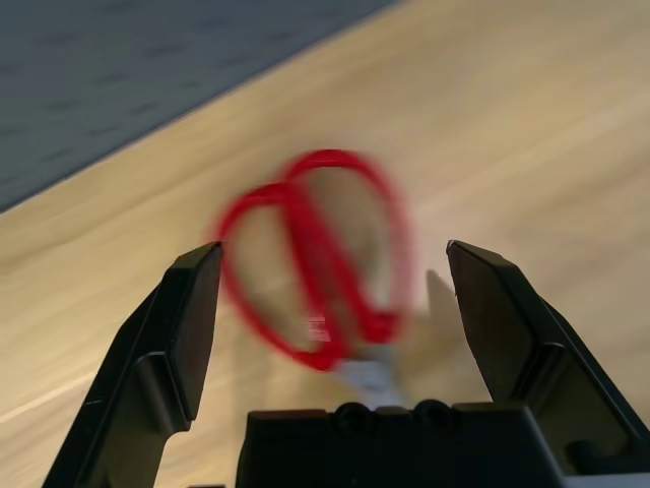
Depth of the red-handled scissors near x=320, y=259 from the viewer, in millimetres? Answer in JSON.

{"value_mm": 174}

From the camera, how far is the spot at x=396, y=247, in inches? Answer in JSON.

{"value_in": 7}

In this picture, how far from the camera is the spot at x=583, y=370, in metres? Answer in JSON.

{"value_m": 0.07}

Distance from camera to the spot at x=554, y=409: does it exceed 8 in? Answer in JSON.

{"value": false}

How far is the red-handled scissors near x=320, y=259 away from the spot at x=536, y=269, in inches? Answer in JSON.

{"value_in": 4}

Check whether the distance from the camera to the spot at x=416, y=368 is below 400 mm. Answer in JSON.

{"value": true}

